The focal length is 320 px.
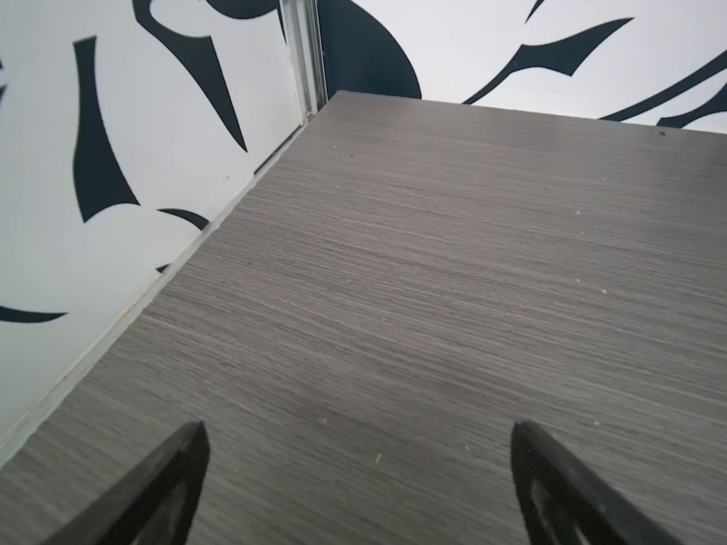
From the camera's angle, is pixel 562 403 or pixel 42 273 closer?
pixel 562 403

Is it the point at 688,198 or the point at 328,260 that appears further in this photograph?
the point at 688,198

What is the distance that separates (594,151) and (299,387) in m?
0.332

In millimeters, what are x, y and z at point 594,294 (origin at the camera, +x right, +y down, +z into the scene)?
(146, 13, 207)

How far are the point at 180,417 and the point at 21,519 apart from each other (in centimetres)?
7.1

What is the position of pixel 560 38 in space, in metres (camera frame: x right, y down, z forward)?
(0.208, -0.232, 0.334)

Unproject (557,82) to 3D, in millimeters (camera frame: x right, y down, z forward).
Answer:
(221, -203, 361)

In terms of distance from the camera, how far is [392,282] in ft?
0.719

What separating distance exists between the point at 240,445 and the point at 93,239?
0.651 feet

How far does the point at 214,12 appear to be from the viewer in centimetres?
28.9

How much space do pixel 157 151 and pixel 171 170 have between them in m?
0.020

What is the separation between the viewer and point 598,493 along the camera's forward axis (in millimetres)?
70

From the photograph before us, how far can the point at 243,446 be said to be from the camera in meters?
0.159

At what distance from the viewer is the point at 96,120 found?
22.2 cm

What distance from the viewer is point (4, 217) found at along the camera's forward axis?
0.623 feet

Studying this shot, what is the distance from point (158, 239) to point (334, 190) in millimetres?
171

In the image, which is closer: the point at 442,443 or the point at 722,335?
the point at 442,443

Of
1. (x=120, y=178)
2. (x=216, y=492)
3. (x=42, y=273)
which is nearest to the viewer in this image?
(x=216, y=492)

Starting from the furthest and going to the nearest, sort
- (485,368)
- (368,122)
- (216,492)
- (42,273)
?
(368,122) > (42,273) > (485,368) > (216,492)

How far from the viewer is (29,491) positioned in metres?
0.151

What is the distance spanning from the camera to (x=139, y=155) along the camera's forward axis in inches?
10.12

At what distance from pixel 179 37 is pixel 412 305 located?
28.9 centimetres

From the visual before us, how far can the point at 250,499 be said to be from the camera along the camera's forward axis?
0.477 feet
